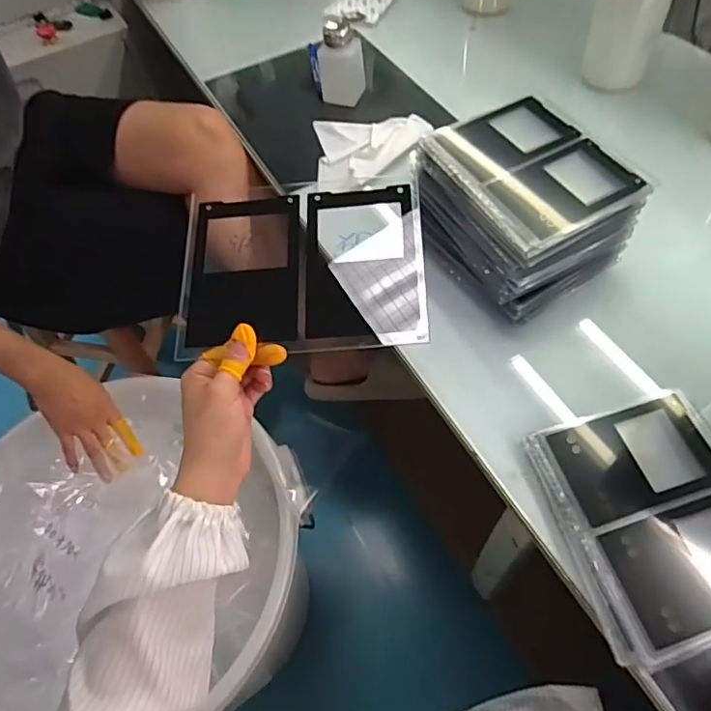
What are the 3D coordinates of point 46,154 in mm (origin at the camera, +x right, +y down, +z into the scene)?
(-468, -308, 840)

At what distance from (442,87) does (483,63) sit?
9.0 cm

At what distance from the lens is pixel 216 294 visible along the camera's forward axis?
2.374ft

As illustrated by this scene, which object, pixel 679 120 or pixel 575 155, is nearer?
pixel 575 155

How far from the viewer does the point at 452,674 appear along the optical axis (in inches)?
45.98

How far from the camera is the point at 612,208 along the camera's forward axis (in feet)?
1.744

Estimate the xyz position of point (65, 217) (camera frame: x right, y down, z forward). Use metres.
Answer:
(-0.468, -0.225, 0.895)

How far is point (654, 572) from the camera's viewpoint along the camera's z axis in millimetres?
438

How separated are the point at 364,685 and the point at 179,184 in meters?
1.043

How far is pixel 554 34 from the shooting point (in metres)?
1.026

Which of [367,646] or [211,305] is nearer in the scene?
[211,305]

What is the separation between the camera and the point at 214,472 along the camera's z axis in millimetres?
394

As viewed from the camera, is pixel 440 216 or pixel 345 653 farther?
pixel 345 653

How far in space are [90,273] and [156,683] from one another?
773mm

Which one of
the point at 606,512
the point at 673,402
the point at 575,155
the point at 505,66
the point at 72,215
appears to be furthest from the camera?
the point at 505,66

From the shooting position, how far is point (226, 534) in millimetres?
394

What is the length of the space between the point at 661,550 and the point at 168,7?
122.2 cm

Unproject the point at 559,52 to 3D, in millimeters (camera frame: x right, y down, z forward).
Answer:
(408, -603, 1040)

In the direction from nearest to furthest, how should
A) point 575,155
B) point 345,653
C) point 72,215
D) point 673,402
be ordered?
point 673,402
point 575,155
point 72,215
point 345,653

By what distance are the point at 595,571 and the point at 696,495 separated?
12.1 cm

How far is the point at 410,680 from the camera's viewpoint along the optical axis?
1.160 metres

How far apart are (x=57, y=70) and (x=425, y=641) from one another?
1469 millimetres

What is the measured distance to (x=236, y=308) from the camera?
0.744 meters
